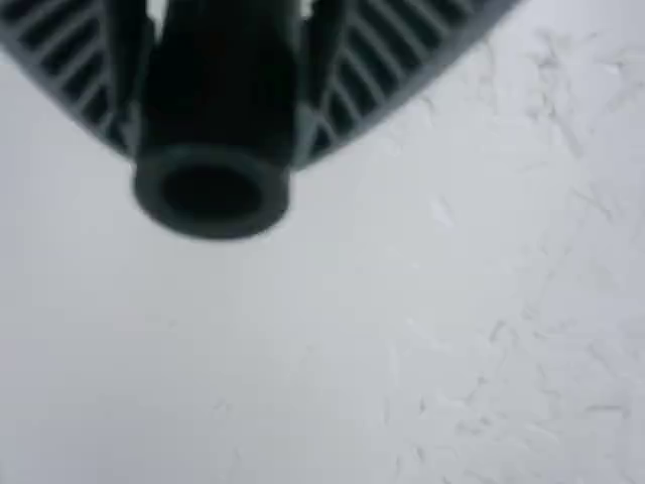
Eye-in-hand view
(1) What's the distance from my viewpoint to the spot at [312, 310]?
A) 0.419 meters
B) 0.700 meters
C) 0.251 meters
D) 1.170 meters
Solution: C
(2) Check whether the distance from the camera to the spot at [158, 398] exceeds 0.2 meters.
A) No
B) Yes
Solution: B
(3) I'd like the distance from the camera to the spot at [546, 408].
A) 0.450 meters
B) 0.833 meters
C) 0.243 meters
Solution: C
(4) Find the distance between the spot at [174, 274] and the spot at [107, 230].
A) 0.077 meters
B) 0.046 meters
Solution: B
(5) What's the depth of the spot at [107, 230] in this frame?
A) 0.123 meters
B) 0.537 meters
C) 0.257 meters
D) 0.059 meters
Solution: C
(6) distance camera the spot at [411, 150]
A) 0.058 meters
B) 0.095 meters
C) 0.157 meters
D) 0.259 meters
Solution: D
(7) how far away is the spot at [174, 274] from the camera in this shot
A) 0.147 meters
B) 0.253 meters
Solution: B
